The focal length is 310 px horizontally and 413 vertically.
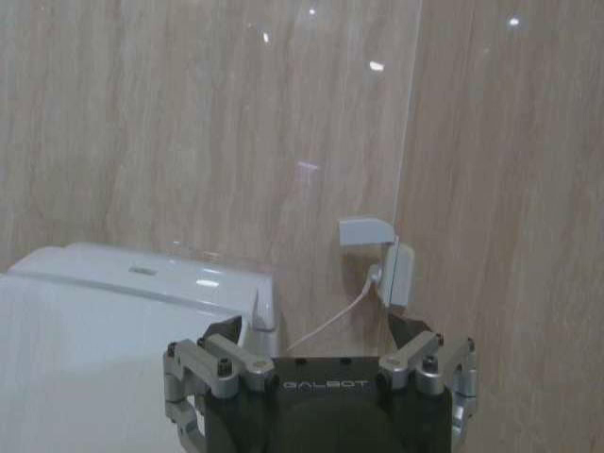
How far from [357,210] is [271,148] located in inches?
9.62

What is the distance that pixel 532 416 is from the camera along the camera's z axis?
0.924 ft

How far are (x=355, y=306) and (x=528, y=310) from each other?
468 millimetres

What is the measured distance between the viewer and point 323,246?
762 mm

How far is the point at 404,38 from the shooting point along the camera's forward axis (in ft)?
2.457

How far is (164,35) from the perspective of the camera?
2.440 ft

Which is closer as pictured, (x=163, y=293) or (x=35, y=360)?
(x=163, y=293)

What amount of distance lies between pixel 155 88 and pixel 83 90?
17.3 cm

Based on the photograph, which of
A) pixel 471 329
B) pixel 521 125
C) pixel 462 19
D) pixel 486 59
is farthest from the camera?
pixel 462 19

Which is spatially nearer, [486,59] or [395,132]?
[486,59]

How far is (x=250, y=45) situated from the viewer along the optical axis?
29.60 inches

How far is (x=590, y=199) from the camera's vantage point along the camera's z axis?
0.254m

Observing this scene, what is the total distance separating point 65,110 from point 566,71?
0.957 metres

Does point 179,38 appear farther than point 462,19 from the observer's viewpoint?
Yes

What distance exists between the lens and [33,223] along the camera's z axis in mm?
732

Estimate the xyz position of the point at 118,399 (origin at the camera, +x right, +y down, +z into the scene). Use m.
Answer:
(-0.224, 0.154, 0.362)

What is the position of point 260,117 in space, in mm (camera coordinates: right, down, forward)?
(-111, -211, 760)

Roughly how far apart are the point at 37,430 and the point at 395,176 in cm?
72.4

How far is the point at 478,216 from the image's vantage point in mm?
407

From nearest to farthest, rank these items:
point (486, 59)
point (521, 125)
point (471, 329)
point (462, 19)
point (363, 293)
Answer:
point (521, 125) → point (471, 329) → point (486, 59) → point (462, 19) → point (363, 293)

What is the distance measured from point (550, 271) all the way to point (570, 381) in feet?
0.244

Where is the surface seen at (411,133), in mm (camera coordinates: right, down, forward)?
(249, -169, 707)

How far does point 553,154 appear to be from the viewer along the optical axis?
11.66 inches
